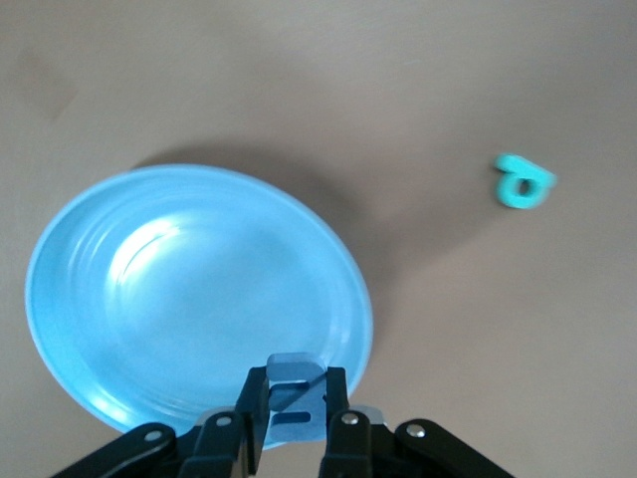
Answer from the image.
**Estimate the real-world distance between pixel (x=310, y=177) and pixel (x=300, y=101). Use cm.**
I get 4cm.

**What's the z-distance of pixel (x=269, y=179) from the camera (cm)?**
Around 21cm.

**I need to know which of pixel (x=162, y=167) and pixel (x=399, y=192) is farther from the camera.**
Pixel (x=399, y=192) sits farther back.

